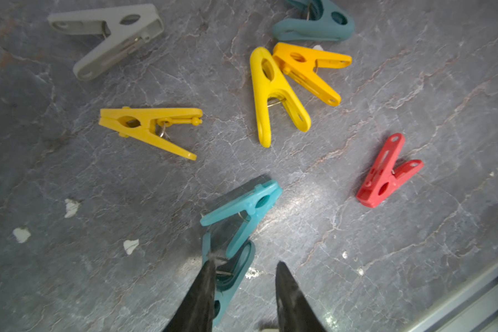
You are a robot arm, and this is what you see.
Which way, right or left in the camera view, would the white clothespin at (x=129, y=25) need to slide to close the horizontal gap with the light teal clothespin at (x=227, y=282)? -> right
If the picture were rotated 270 degrees clockwise, would the white clothespin at (x=129, y=25) appear above or below the light teal clothespin at (x=227, y=282)? -> below
If detections are sorted by top-left-origin y in descending order, which comes first, the white clothespin at (x=129, y=25) or the light teal clothespin at (x=227, y=282)? -> the light teal clothespin
